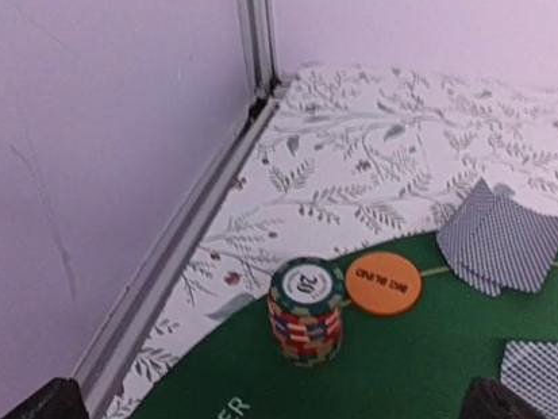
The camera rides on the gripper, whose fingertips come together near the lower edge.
Check whether the end effector's approach axis comes within 5 centimetres of the orange BIG BLIND token. Nope.
What's the remaining forward stroke to the orange BIG BLIND token? Give it in centimetres. Digits only. 16.0
